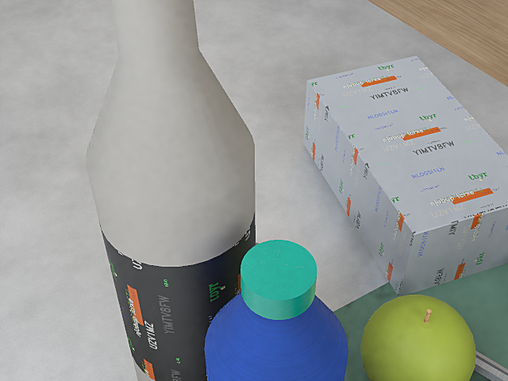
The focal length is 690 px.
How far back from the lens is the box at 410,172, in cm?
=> 47.2
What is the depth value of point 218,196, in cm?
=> 29.1
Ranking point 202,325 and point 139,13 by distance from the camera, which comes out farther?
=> point 202,325
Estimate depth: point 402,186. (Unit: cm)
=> 46.3
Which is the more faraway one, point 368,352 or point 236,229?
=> point 368,352
